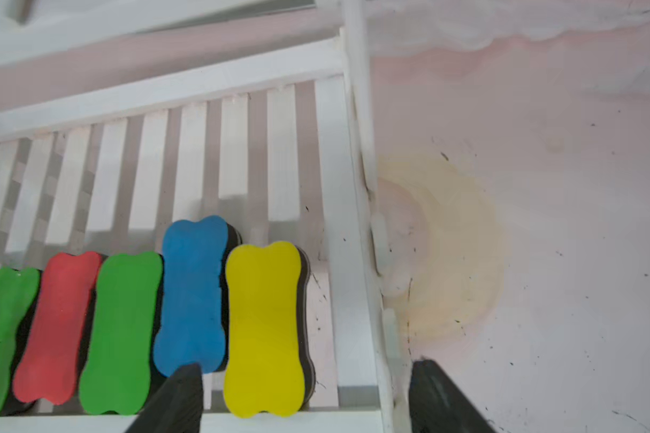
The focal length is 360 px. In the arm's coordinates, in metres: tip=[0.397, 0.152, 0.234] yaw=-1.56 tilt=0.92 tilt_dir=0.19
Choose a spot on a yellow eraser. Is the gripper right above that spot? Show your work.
Yellow eraser: at (269, 373)
Going straight down, the gripper lands at: (341, 371)
Error right in the image ≈ -0.030 m
Error up in the image ≈ -0.002 m
Image right, in the arm's axes = (cos(yaw), sin(yaw)) = (cos(-1.56), sin(-1.56)) = (0.011, -1.000)
Image up, in the arm's axes = (-sin(yaw), cos(yaw)) = (1.000, 0.011)
Move = error right * image right + error up * image up = -0.030 * (0.011, -1.000) + (-0.002) * (1.000, 0.011) = (-0.002, 0.030) m
Goal = tip + move = (0.397, 0.152) + (-0.002, 0.030) = (0.395, 0.182) m
Distance to move = sqrt((-0.002)^2 + 0.030^2) = 0.030 m
Lined up (within 0.02 m)? 0.030 >= 0.02, so no
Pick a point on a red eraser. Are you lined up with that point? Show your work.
Red eraser: at (48, 366)
Going straight down, the gripper lands at: (341, 371)
Error right in the image ≈ -0.149 m
Error up in the image ≈ -0.001 m
Image right, in the arm's axes = (cos(yaw), sin(yaw)) = (cos(-1.56), sin(-1.56)) = (0.011, -1.000)
Image up, in the arm's axes = (-sin(yaw), cos(yaw)) = (1.000, 0.011)
Move = error right * image right + error up * image up = -0.149 * (0.011, -1.000) + (-0.001) * (1.000, 0.011) = (-0.003, 0.149) m
Goal = tip + move = (0.397, 0.152) + (-0.003, 0.149) = (0.394, 0.301) m
Distance to move = sqrt((-0.003)^2 + 0.149^2) = 0.149 m
Lined up (within 0.02 m)? 0.149 >= 0.02, so no
